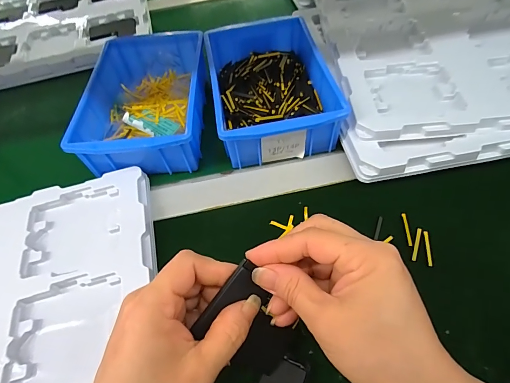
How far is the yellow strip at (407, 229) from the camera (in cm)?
30.3
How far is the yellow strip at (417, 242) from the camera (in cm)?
29.4
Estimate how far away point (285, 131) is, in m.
0.364
